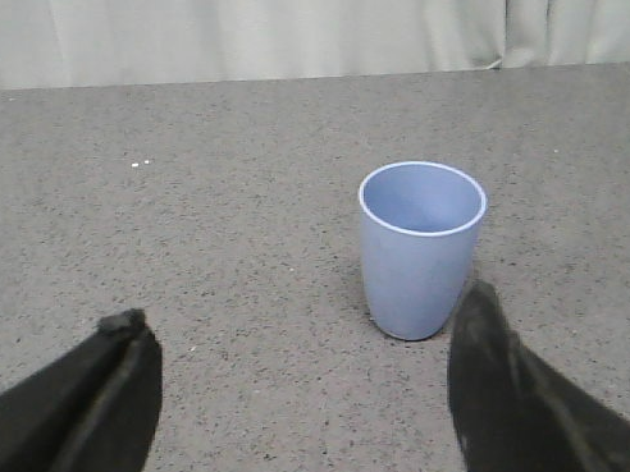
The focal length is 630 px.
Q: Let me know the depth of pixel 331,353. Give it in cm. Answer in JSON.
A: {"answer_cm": 42.8}
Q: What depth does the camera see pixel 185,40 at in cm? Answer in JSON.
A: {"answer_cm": 72.5}
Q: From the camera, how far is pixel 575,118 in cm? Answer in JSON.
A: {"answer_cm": 67.8}
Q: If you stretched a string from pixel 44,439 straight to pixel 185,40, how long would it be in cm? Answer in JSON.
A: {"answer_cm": 70.7}
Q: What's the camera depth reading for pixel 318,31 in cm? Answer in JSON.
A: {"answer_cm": 73.2}
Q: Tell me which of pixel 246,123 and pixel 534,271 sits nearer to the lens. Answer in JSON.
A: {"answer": "pixel 534,271"}
